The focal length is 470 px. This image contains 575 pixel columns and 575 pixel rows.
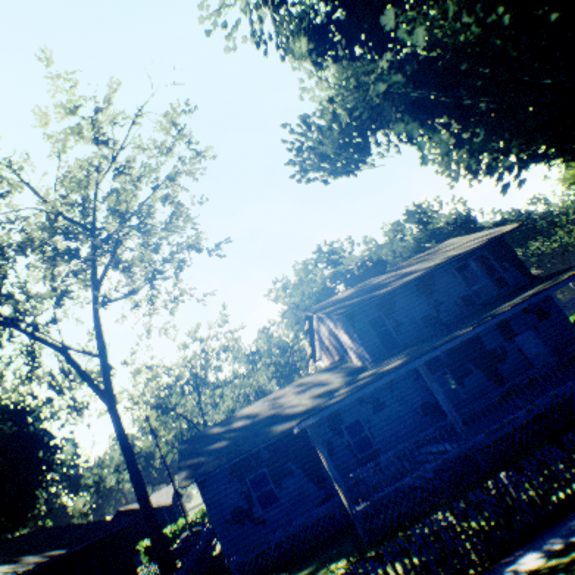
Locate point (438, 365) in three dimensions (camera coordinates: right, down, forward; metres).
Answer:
(7.35, 3.69, 24.56)

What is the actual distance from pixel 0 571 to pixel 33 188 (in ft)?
60.7

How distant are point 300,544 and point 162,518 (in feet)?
171

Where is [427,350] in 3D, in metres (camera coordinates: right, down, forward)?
(5.45, 2.39, 19.66)

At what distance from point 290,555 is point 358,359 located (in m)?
9.71

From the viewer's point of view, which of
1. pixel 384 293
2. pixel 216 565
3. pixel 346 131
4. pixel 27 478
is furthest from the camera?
pixel 27 478

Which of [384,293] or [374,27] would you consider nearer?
[374,27]

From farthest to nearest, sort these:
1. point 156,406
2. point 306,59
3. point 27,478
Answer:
point 156,406
point 27,478
point 306,59

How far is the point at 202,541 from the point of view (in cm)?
3170

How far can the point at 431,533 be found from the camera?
11.2 metres

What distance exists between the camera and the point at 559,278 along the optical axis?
21.4 meters

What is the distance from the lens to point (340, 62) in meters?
22.2

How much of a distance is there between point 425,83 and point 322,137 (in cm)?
798

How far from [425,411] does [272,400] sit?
8045 millimetres

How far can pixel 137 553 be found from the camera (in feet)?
208

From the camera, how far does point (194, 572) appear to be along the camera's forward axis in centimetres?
2578

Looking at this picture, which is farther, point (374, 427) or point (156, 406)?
point (156, 406)

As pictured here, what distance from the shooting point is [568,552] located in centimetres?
978

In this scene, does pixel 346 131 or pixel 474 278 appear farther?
pixel 474 278

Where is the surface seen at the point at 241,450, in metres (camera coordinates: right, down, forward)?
(-2.12, 7.11, 21.55)

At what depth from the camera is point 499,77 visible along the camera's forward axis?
15.2m

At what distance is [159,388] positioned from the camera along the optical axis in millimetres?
57777

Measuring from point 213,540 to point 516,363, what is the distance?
26306 millimetres
